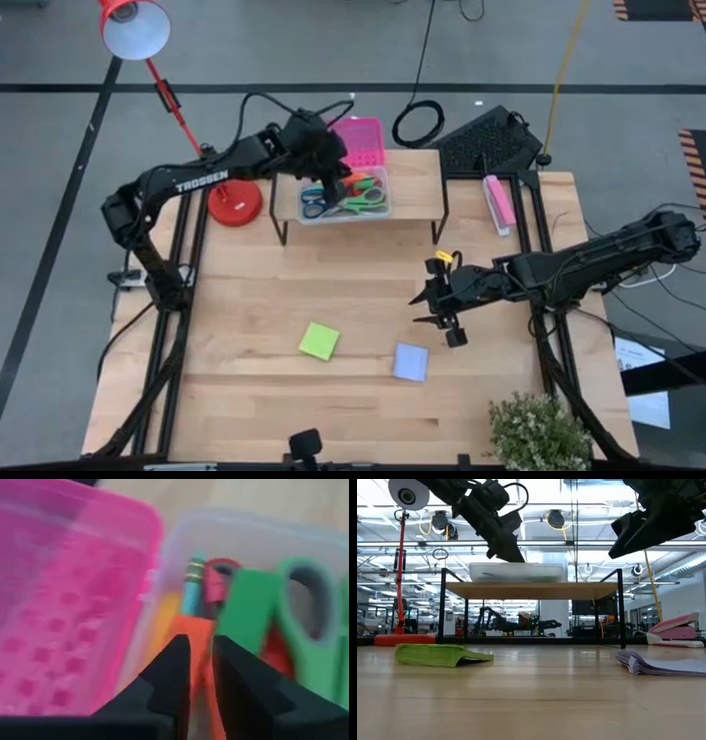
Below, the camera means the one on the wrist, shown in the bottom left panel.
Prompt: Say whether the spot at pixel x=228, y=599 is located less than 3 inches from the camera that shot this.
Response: no

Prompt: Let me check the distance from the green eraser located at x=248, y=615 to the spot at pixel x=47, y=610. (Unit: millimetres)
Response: Estimated: 106 millimetres.

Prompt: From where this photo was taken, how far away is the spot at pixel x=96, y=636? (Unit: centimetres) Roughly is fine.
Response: The spot at pixel x=96, y=636 sits about 17 centimetres away.

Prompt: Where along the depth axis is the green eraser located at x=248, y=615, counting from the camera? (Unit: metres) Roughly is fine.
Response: Depth: 0.14 metres.

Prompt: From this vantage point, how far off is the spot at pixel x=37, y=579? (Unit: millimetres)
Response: That's 181 millimetres.

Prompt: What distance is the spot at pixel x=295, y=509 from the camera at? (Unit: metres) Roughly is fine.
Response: Looks like 0.21 metres.

